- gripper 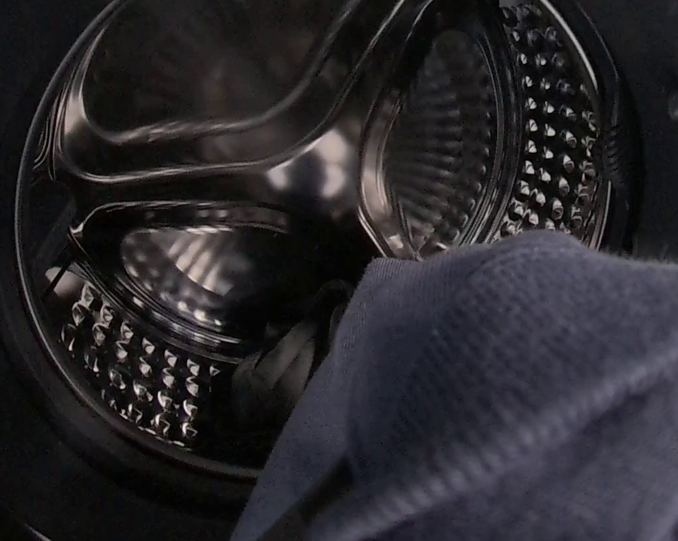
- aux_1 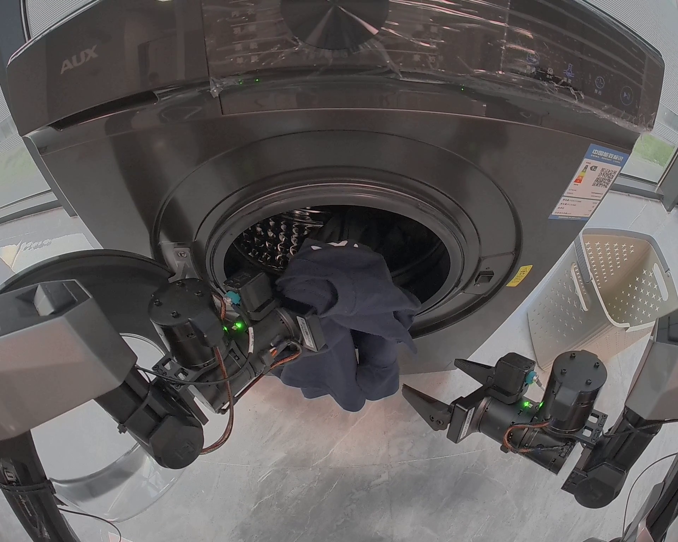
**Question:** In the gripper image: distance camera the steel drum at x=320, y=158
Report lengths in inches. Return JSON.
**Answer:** {"estimate_in": 12.6}

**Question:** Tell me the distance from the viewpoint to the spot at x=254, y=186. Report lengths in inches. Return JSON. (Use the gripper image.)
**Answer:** {"estimate_in": 12.8}

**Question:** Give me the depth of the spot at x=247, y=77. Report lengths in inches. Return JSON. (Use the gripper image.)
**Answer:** {"estimate_in": 11.1}

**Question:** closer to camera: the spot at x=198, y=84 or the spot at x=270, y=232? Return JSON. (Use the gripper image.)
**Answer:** {"estimate": "spot at x=198, y=84"}

